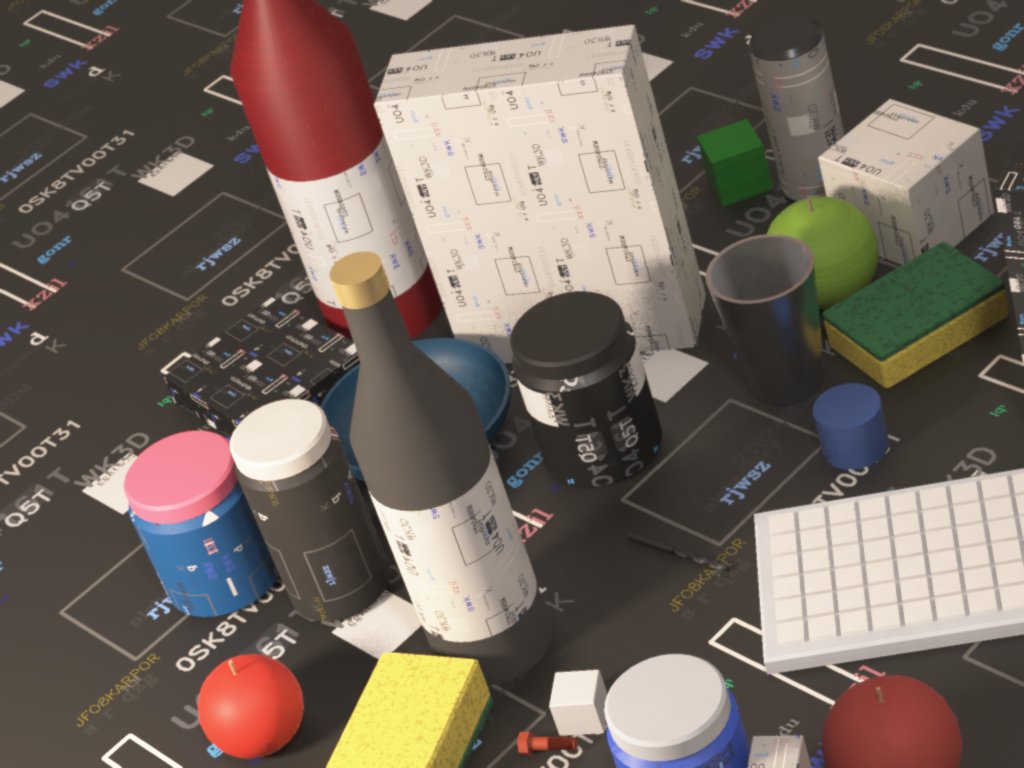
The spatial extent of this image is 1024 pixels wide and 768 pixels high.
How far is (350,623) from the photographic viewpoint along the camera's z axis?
163.6 cm

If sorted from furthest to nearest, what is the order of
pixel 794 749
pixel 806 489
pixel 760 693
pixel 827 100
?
pixel 827 100, pixel 806 489, pixel 760 693, pixel 794 749

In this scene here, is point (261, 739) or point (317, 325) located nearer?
point (261, 739)

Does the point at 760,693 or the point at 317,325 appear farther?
the point at 317,325

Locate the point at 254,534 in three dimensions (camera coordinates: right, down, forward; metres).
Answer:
(-0.168, 0.098, 1.650)

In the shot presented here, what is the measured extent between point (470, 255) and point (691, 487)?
23.1 centimetres

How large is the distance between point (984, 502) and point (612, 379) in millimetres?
248

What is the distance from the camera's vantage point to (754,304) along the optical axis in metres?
1.622

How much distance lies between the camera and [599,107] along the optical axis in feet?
5.380

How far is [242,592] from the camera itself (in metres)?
1.658

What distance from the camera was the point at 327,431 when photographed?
157.2cm

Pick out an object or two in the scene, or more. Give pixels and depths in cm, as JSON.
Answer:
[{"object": "jar", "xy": [198, 525], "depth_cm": 161.8}, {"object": "cup", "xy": [771, 315], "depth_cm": 162.9}]

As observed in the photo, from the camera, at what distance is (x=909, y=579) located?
151.8cm

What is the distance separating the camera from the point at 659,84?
2028 millimetres

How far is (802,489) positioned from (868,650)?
16.2cm

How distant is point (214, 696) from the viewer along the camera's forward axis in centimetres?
153.5

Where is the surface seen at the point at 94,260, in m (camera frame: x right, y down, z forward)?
(-0.337, -0.100, 2.042)

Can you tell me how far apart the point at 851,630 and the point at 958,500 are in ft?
0.396
